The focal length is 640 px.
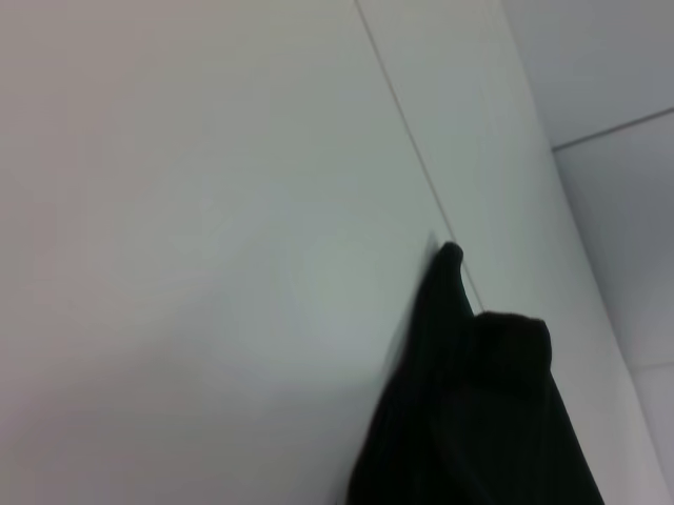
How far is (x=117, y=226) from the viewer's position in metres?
0.14

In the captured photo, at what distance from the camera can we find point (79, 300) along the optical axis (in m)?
0.13

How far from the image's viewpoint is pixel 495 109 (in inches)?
23.59

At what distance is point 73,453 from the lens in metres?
0.12

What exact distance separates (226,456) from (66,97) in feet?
0.30

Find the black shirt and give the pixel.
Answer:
(474, 411)

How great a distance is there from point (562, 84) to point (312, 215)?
0.74 metres

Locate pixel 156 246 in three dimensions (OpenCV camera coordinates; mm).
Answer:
(-42, -2, 154)

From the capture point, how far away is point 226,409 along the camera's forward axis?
16.1 cm

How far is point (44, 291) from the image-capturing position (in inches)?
4.86

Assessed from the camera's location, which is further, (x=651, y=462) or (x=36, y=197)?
(x=651, y=462)

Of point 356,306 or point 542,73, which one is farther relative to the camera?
point 542,73

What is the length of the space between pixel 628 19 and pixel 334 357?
0.77m

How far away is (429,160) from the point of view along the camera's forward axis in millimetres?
372

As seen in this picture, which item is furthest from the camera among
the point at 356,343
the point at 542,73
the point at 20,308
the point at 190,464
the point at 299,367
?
the point at 542,73

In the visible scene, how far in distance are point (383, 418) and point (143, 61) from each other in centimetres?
14.5

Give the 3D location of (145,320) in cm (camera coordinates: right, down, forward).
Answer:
(-4.1, 1.4, 14.5)

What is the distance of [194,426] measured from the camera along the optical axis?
0.15m
